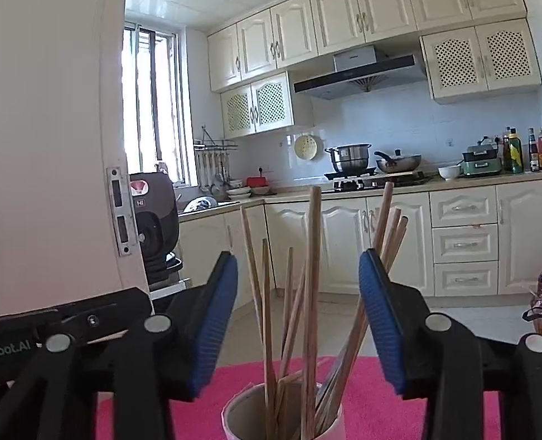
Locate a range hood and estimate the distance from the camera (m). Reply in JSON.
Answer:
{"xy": [361, 75], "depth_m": 2.110}

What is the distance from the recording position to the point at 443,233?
1.875 meters

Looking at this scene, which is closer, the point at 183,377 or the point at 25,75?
the point at 183,377

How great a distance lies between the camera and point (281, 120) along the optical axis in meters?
2.724

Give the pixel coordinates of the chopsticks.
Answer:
[310, 289]

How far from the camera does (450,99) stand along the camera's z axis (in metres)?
2.011

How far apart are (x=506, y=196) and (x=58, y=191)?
1.998m

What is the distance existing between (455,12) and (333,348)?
7.111 ft

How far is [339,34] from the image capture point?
7.097ft

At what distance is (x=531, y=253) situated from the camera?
1556 millimetres

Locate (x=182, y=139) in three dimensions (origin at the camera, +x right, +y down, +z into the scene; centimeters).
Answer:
(-76.9, -67.2, 282.9)

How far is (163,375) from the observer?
0.074m

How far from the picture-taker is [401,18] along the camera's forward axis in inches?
73.83

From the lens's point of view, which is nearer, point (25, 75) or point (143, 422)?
point (143, 422)

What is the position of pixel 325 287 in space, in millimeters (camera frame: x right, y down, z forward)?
(391, 499, 2463)

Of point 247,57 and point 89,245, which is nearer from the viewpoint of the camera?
point 89,245

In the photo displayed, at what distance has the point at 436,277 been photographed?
1.954m

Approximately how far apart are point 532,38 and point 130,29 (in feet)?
9.979

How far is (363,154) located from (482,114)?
92.0 cm
